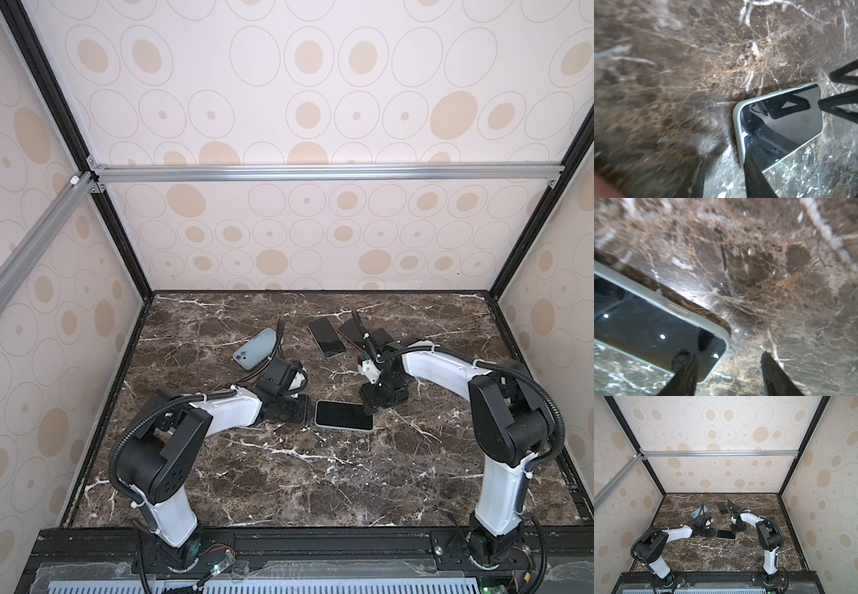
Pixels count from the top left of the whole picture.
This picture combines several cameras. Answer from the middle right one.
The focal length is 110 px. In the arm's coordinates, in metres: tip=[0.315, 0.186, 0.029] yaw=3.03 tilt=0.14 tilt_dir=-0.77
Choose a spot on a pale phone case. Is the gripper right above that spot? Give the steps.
Pale phone case: pixel (644, 294)
Going straight down, the gripper lands at: (730, 346)
Offset right in the image ≈ -0.065 m
Offset up in the image ≈ 0.052 m
Image right, in the arm's axes = (cos(yaw), sin(yaw)) = (cos(3.03), sin(3.03)) = (-0.994, 0.111)
Image up, in the arm's axes = (-sin(yaw), cos(yaw)) = (-0.111, -0.994)
Move = offset right × image right + offset up × image up = -0.065 × (-0.994, 0.111) + 0.052 × (-0.111, -0.994) = (0.059, -0.059) m
Goal = tip + move = (0.315, 0.186) + (0.059, -0.059) = (0.374, 0.127) m
Length of the move = √(0.059² + (-0.059)²) = 0.083 m
Lined up (within 0.02 m)? 0.083 ≥ 0.02, so no
